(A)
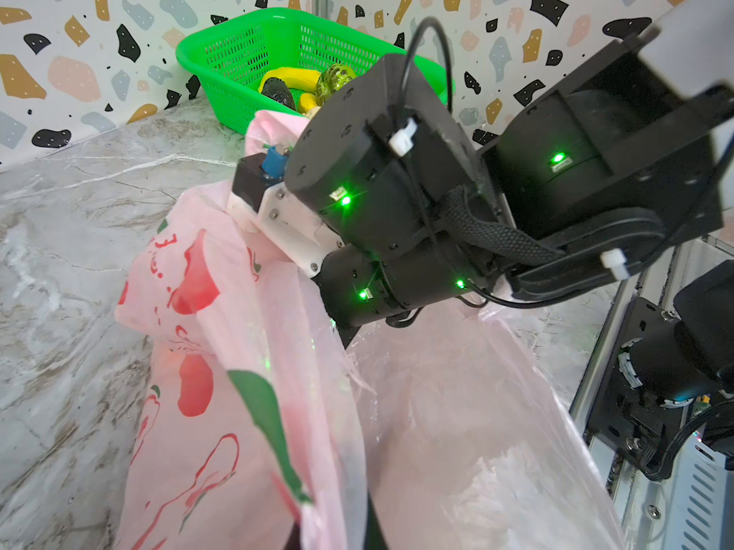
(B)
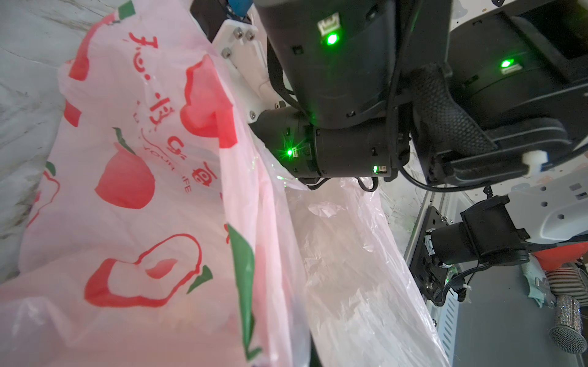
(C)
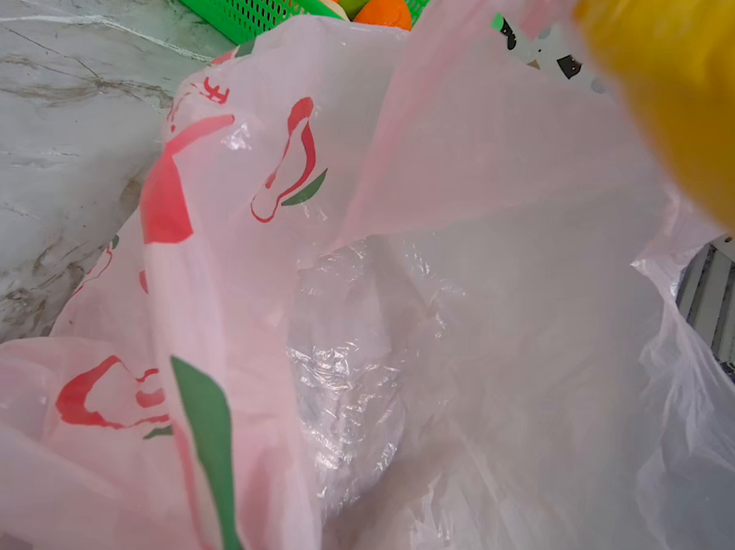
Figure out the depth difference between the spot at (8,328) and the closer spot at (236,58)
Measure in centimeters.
about 3.5 centimeters
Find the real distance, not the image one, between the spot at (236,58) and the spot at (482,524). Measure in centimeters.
about 26.5 centimeters
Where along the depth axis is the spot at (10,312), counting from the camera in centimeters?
about 19.7 centimeters
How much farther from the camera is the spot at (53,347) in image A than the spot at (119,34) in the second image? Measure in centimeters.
14.7 centimeters
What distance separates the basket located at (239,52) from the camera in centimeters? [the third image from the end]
about 51.3 centimeters
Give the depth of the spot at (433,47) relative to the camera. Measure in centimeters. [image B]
about 7.6 centimeters
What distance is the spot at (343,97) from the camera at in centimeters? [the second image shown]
about 9.3 centimeters
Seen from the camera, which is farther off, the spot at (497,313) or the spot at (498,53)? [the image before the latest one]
the spot at (497,313)
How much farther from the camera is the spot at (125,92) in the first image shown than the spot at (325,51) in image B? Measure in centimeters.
39.7 centimeters
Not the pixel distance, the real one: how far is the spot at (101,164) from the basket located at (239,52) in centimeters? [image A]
about 28.0 centimeters
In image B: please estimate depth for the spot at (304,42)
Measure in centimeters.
about 7.6 centimeters
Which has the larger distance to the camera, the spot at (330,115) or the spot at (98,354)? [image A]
the spot at (98,354)
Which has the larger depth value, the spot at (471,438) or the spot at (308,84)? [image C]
the spot at (471,438)
